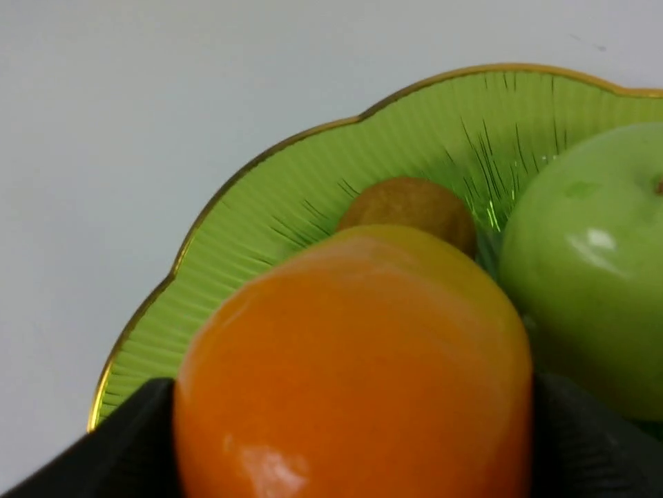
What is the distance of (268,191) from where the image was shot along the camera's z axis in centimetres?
25.8

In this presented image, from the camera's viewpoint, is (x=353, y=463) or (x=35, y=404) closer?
(x=353, y=463)

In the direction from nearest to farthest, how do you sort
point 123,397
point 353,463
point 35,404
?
point 353,463 < point 123,397 < point 35,404

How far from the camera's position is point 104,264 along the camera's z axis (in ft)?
1.032

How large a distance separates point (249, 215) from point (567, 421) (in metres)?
0.175

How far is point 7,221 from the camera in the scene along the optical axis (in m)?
0.353

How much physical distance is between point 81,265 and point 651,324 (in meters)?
0.266

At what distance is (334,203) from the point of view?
0.248 meters

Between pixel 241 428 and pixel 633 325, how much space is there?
0.099 metres

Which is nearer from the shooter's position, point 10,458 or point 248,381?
point 248,381

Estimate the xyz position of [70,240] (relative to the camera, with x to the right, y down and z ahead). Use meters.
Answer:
(-0.137, -0.004, 0.331)

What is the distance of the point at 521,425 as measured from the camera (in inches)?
4.18

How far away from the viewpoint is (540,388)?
0.109 m

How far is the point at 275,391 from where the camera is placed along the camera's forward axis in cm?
9.9

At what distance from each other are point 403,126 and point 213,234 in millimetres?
89

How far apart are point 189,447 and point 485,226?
0.157 meters

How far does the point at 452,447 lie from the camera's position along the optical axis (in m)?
0.098

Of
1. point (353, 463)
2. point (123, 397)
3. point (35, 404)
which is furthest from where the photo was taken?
point (35, 404)

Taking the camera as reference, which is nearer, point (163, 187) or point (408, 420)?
point (408, 420)

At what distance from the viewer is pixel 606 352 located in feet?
0.506

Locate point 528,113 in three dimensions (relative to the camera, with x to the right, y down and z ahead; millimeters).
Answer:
(77, -53, 247)

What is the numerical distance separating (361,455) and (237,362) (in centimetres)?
2.5

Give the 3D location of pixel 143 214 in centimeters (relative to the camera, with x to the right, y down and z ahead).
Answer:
(-9.7, -1.8, 32.5)
